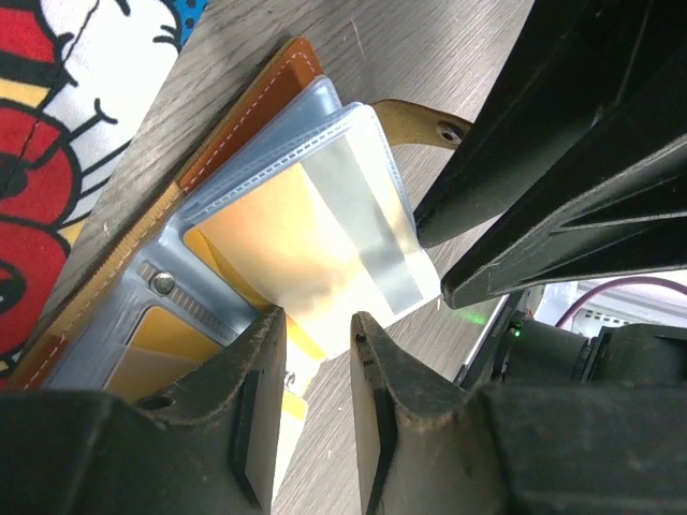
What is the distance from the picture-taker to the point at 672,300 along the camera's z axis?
0.604m

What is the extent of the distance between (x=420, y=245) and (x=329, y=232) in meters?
0.036

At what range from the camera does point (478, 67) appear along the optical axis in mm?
240

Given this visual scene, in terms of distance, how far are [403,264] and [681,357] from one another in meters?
0.279

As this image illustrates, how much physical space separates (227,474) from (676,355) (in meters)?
0.361

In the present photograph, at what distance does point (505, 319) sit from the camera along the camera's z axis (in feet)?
1.315

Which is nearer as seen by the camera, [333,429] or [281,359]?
[281,359]

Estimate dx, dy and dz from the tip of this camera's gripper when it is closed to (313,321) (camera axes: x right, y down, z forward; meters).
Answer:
(-0.001, 0.002, 0.005)

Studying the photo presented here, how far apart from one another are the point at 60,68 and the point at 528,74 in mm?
110

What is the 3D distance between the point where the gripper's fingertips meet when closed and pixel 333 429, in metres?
0.093

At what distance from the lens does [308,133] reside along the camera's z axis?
0.111 m

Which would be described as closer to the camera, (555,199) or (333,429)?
(555,199)

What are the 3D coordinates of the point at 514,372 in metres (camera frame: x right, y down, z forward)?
(0.141, 0.095, 0.387)

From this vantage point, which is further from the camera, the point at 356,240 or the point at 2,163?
the point at 356,240

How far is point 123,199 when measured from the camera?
0.104m

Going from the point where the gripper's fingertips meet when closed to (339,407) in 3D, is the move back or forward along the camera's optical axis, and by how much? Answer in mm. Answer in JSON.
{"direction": "forward", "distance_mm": 68}

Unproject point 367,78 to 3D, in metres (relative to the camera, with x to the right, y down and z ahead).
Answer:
(0.009, -0.064, 0.167)

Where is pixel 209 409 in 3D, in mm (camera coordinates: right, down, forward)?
(-20, 22, 67)

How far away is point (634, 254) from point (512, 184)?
40mm

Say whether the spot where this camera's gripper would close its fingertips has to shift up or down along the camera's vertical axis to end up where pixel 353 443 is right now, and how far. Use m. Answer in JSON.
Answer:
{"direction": "down", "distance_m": 0.077}

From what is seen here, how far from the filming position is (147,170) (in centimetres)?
10.7

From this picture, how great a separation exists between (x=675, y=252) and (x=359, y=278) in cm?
9.2

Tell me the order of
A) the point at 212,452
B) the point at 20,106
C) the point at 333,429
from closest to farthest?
the point at 212,452, the point at 20,106, the point at 333,429

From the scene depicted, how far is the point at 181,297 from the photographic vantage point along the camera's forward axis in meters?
0.122

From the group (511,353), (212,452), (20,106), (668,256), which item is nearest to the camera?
(212,452)

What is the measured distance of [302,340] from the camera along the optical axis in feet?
0.514

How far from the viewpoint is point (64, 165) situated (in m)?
0.087
